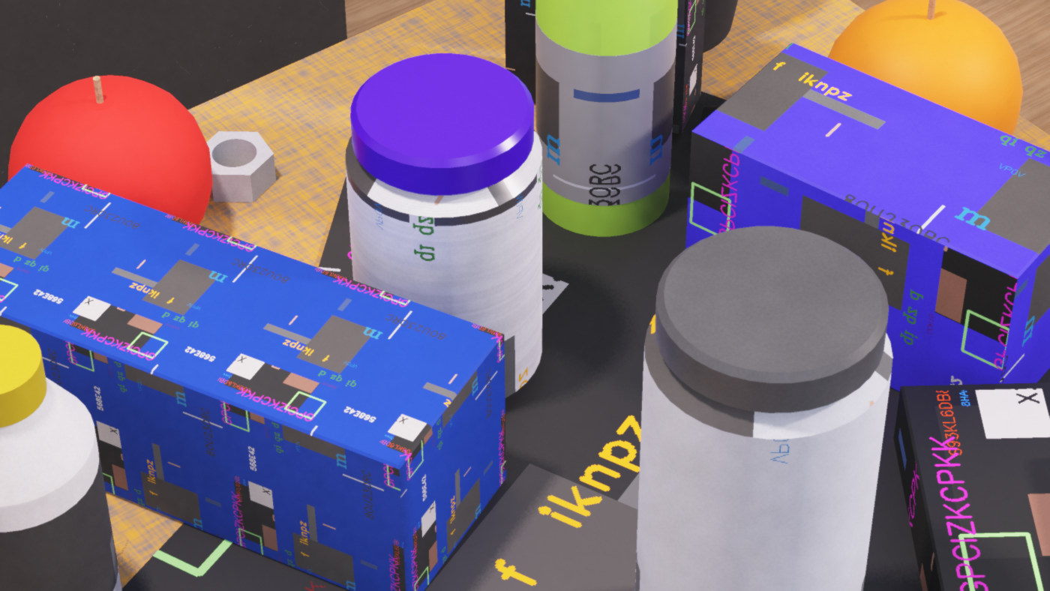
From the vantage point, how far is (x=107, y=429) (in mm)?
812

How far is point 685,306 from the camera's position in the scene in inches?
26.66

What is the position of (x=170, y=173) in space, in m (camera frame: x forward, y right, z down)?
(0.881, -0.124, -0.043)

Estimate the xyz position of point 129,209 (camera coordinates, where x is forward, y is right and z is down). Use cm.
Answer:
(83.9, -13.2, -2.9)

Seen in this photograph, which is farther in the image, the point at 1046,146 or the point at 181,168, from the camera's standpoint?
the point at 1046,146

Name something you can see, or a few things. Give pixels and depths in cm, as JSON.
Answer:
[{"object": "jar", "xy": [451, 196], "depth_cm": 79.7}, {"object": "box", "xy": [892, 208], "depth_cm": 82.9}]

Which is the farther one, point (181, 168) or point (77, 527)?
point (181, 168)

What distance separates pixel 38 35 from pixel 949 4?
0.569 m

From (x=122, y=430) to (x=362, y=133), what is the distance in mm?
123

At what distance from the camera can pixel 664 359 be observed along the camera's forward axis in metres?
0.680

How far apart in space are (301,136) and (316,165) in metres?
0.019

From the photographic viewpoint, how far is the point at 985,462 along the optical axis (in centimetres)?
80.8

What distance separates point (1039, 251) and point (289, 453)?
249 mm

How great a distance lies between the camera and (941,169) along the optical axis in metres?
0.843

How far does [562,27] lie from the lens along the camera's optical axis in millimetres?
873

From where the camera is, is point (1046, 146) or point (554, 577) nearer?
point (554, 577)

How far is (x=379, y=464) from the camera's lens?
75.4cm

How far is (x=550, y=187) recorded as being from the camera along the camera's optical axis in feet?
3.042
